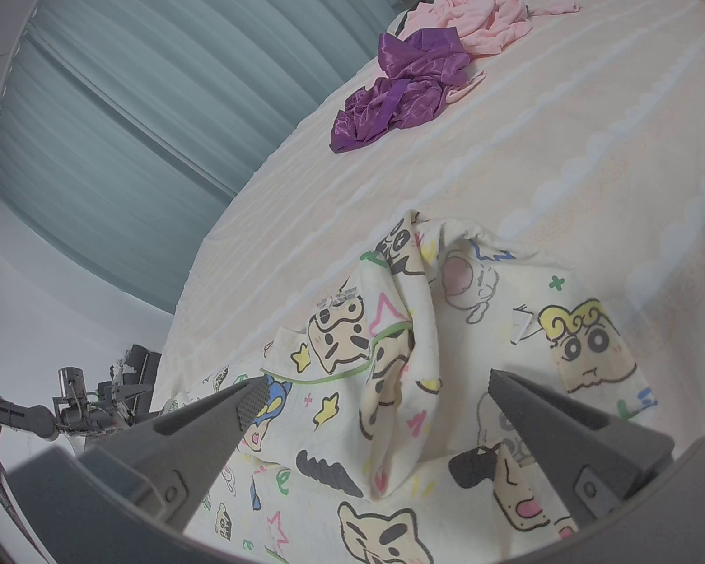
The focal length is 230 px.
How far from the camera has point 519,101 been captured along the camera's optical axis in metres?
0.15

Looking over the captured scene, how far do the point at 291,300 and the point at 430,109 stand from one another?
10.78 inches

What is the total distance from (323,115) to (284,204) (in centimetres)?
49.4

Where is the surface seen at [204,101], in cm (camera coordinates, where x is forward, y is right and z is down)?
(101.1, -89.5, -102.6)

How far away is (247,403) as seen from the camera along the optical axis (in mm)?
79

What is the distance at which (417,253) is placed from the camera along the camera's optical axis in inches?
4.16

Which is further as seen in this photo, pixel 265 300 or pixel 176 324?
pixel 176 324

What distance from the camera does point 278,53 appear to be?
3.007 feet

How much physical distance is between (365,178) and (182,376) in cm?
54.6

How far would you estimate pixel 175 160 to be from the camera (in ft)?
3.96

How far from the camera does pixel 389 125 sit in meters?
0.29

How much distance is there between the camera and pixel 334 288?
0.697 feet

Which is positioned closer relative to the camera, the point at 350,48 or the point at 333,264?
the point at 333,264

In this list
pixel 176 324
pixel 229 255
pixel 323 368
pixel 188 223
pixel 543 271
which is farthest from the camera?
pixel 188 223

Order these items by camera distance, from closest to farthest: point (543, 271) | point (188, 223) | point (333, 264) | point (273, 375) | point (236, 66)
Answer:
1. point (543, 271)
2. point (273, 375)
3. point (333, 264)
4. point (236, 66)
5. point (188, 223)

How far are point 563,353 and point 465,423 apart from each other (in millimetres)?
54

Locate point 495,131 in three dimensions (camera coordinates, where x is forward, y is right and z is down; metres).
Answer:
(0.157, 0.123, -0.130)

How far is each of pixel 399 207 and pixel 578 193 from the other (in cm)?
14.0

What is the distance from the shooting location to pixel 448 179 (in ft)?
0.56

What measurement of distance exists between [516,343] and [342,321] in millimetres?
89

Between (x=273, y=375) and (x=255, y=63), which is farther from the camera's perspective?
(x=255, y=63)

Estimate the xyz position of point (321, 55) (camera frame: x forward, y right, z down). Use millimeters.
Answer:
(966, -203, -1263)

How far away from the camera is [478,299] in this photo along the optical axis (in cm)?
11.6
